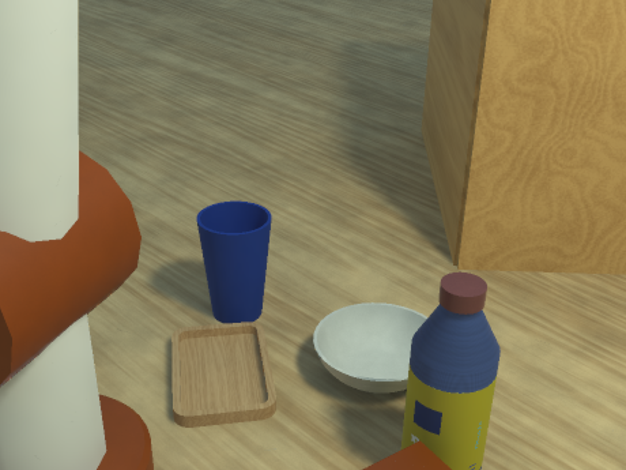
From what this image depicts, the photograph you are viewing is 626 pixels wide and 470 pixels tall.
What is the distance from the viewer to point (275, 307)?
762 mm

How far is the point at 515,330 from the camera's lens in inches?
28.86

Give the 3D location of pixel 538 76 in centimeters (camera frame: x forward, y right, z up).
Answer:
(72.9, 20.9, 14.7)

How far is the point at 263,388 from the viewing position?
651 millimetres

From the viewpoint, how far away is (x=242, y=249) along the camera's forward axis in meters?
0.69

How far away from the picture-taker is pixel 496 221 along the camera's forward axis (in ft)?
2.63

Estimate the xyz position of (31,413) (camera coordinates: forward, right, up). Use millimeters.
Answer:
(475, -163, -104)

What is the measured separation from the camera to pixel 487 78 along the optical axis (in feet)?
2.40

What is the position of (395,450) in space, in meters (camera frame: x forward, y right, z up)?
(0.593, 0.062, -0.162)

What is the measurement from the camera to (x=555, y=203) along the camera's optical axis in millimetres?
790

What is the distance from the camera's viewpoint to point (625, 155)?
0.76 meters

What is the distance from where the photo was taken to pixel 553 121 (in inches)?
29.49
